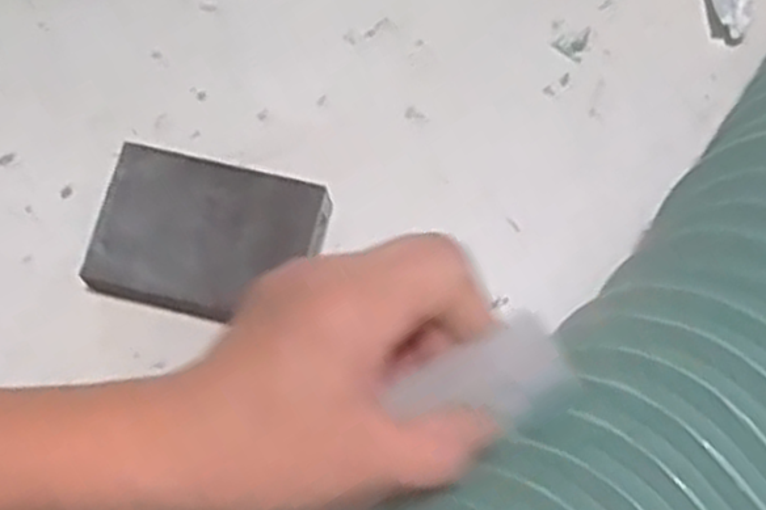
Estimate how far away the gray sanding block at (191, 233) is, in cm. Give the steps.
Edge pixels: (103, 199), (320, 249)
True size ≈ 10.4 cm
Apparent size = √((320 − 103)² + (249 − 199)²) = 223 px
Focal length ≈ 970 px
Depth = focal length × true size ÷ apparent size = 970 × 10.4 ÷ 223 = 45.2 cm
